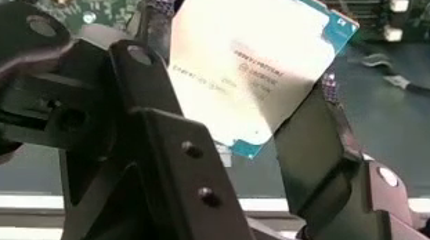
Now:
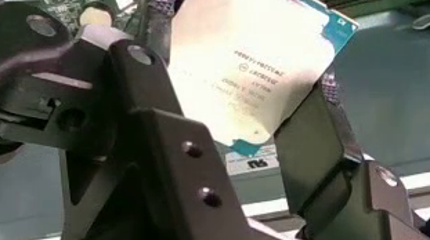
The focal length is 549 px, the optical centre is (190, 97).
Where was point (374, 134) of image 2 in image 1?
hidden
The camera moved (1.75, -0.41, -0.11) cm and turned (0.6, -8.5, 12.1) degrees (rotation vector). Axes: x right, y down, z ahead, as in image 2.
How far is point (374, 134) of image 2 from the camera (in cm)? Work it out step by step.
Match in image 1: hidden, so can't triangulate
Depth ≈ 25.4 cm
